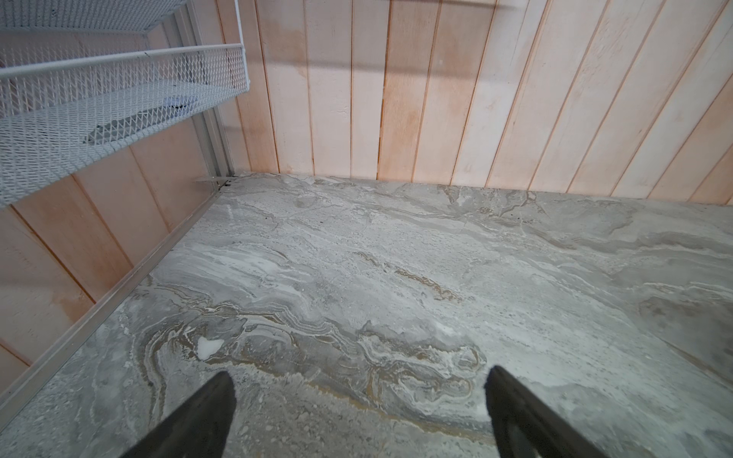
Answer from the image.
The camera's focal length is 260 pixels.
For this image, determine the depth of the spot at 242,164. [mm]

Looking through the camera, the spot at 242,164 is about 491 millimetres away.

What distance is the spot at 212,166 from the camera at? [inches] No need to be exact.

From the lens, the spot at 212,166 is about 18 inches away.

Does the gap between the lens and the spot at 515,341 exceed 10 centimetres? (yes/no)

Yes

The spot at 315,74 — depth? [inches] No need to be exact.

From the viewpoint of this photo, the spot at 315,74 is 16 inches away.

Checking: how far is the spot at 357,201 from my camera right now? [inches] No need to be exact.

The spot at 357,201 lies at roughly 15 inches from the camera.

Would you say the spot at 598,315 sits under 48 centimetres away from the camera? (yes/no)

Yes

